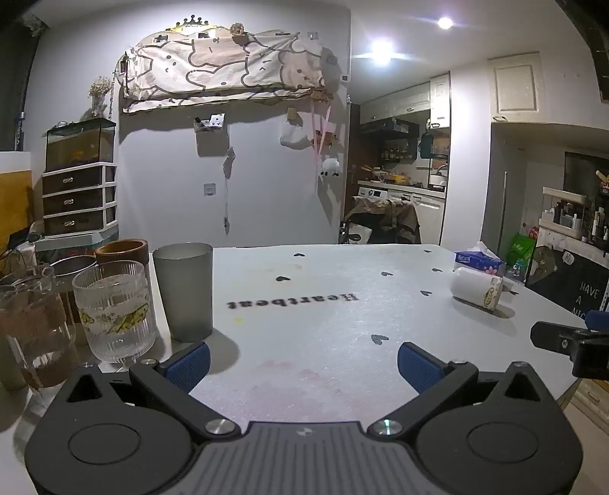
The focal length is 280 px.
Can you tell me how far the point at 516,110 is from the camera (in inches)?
44.93

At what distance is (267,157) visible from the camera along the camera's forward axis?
1233 mm

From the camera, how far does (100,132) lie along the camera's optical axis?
0.822 m

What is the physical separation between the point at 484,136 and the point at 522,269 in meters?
0.933

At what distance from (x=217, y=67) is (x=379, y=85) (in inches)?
79.38

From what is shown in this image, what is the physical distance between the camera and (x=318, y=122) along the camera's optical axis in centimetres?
121.4

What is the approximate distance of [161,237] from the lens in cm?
122.4

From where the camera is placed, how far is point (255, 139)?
1187 mm

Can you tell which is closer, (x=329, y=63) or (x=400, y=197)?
(x=329, y=63)

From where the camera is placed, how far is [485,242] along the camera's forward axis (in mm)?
1690

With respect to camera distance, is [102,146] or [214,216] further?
[214,216]

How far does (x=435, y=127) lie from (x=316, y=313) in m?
2.303

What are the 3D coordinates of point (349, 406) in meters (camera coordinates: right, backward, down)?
(0.043, -0.249, 0.123)

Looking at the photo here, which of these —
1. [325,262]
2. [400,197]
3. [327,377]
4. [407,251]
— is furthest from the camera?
[400,197]

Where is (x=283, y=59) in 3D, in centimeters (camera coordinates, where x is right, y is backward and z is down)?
(-9.6, -104.5, -102.5)

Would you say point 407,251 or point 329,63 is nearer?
point 407,251

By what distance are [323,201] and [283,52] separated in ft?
2.611

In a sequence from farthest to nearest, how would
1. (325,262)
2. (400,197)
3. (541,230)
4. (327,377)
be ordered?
(400,197)
(541,230)
(325,262)
(327,377)

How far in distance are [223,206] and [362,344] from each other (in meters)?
1.102

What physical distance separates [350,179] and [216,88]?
2.678 metres

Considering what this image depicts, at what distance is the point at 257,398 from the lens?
0.254 m

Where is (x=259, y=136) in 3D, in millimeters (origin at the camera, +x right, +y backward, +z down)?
(-205, -1187, -653)

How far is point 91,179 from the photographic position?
0.851 metres
